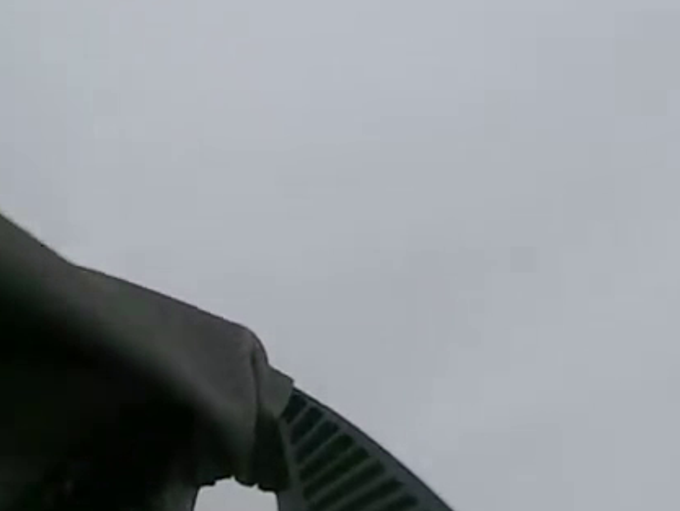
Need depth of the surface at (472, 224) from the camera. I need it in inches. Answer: 18.6
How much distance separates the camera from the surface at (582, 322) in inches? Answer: 19.5
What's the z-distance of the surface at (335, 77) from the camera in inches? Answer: 17.5
